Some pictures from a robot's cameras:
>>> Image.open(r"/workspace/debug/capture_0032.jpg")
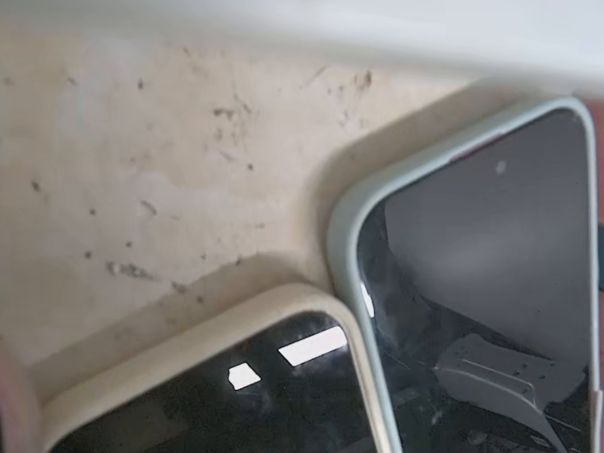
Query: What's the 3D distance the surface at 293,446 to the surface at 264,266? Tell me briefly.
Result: Somewhere around 4.0 cm.
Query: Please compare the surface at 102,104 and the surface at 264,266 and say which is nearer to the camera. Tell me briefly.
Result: Should be the surface at 102,104.
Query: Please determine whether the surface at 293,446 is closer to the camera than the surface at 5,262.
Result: no
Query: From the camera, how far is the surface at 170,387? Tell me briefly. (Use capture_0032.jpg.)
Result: About 9.6 cm.
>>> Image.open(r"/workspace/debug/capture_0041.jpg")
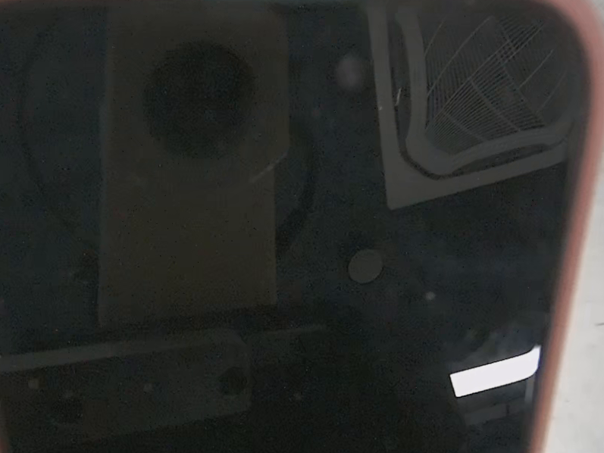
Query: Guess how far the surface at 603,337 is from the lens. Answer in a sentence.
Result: The camera is 19.0 cm from the surface at 603,337.
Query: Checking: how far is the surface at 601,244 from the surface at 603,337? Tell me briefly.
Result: Close to 3.3 cm.
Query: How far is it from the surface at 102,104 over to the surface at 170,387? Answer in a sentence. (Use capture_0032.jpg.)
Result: They're about 5.0 cm apart.
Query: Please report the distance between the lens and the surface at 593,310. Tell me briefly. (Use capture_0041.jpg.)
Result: Roughly 18.7 cm from the viewpoint.
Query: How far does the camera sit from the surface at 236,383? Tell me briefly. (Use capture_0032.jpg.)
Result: Around 10.2 cm.
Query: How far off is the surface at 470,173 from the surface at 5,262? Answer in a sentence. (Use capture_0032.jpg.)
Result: That's roughly 9.8 cm.
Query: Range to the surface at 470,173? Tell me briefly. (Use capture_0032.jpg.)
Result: Roughly 12.1 cm.
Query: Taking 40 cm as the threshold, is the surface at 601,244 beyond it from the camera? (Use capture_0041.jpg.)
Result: no
